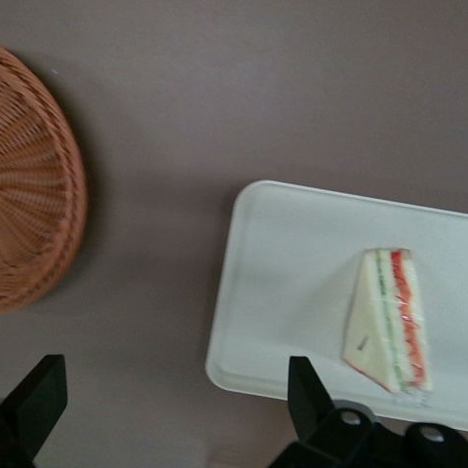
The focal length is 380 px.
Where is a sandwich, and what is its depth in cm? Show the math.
Position in the image: (386, 322)
Edge pixels: (370, 250), (391, 392)
Span in pixels = sqrt((391 - 370)^2 + (392 - 250)^2) = 144 px
Real span ≈ 14.4 cm
Distance = focal length * real span / span in pixels = 380 * 14.4 / 144 = 38.0 cm
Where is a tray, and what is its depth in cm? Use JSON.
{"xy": [302, 274], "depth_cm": 42.9}
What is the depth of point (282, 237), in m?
0.418
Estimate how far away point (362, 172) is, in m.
0.392
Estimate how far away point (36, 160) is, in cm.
40.0
